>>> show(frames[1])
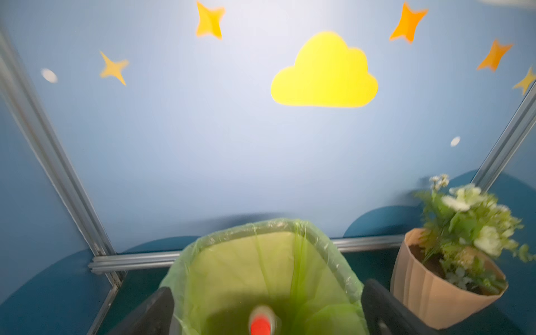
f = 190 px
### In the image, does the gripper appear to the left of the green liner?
no

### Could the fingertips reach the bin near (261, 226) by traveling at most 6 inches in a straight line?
no

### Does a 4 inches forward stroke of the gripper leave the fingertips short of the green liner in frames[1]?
yes

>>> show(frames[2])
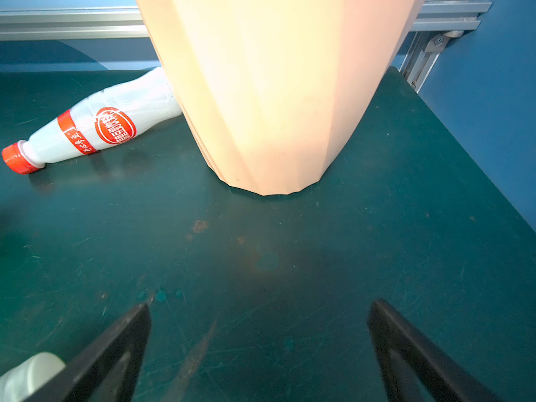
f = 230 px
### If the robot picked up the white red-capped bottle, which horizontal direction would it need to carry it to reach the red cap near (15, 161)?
left

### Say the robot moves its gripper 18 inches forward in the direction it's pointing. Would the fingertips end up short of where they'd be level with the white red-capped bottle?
no

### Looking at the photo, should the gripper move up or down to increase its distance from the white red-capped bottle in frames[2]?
down

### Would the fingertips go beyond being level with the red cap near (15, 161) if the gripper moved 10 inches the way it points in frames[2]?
yes

